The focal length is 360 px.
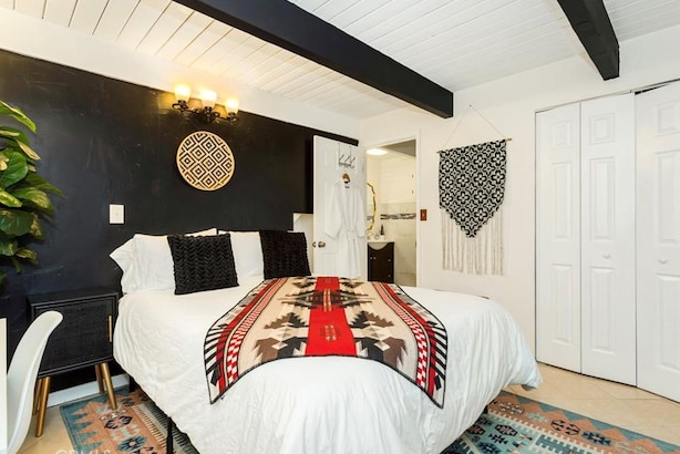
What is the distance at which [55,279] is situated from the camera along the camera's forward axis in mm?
2320

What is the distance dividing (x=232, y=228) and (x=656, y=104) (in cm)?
336

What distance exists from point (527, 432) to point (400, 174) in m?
4.48

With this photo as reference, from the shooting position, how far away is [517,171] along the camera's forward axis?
317 cm

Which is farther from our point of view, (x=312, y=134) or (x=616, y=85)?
(x=312, y=134)

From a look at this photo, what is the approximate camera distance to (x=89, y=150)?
8.14 ft

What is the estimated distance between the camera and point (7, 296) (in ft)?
7.05

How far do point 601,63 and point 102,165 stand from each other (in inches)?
139

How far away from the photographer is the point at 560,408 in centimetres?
228

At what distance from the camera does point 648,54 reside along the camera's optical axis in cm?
254

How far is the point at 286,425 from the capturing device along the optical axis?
1.03 m

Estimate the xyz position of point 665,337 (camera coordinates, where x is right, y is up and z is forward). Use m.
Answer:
(2.21, -0.75, 2.47)

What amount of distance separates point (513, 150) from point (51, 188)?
3448mm

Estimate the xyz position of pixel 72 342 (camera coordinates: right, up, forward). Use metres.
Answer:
(-1.59, -0.69, 2.10)

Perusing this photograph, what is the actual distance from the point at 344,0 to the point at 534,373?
2.40m

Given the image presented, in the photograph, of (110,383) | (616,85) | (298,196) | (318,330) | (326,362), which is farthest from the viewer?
(298,196)

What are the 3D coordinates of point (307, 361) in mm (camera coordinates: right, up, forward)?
(-110, -453, 1202)

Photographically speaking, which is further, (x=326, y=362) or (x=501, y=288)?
(x=501, y=288)

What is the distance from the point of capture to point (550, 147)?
3.00 metres

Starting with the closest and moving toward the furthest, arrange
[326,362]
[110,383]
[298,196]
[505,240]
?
1. [326,362]
2. [110,383]
3. [505,240]
4. [298,196]

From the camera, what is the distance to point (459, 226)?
11.5 ft

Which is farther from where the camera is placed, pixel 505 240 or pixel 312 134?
pixel 312 134

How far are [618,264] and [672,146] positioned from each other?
0.86 meters
